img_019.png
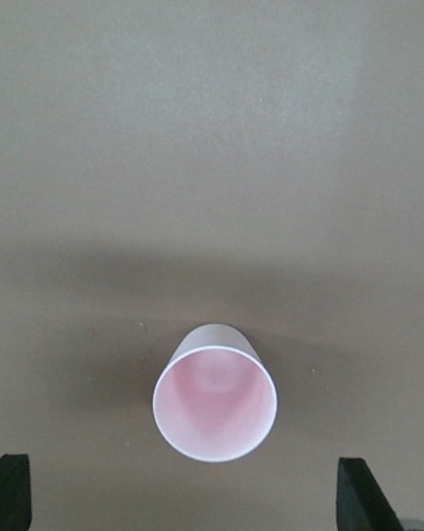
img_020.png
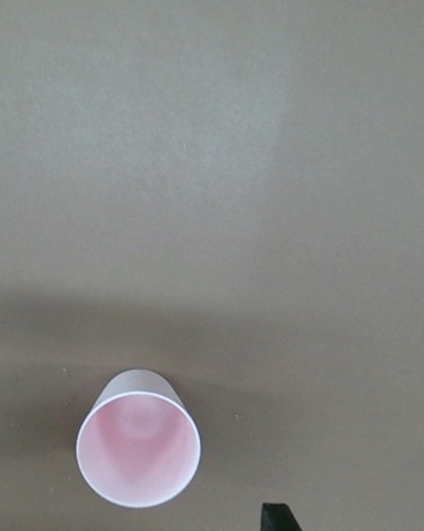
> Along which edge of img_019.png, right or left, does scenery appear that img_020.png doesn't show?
left
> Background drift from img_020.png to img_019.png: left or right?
right
